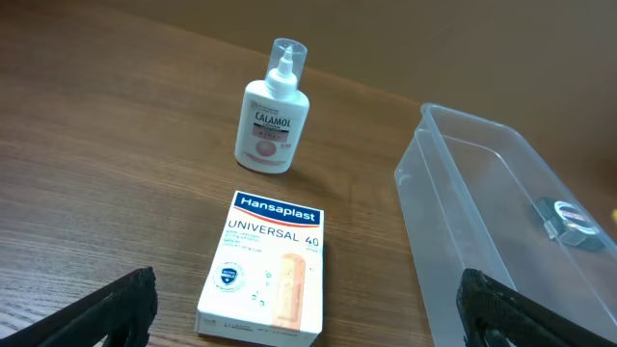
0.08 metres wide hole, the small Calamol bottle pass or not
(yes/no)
Yes.
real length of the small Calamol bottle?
0.137 metres.
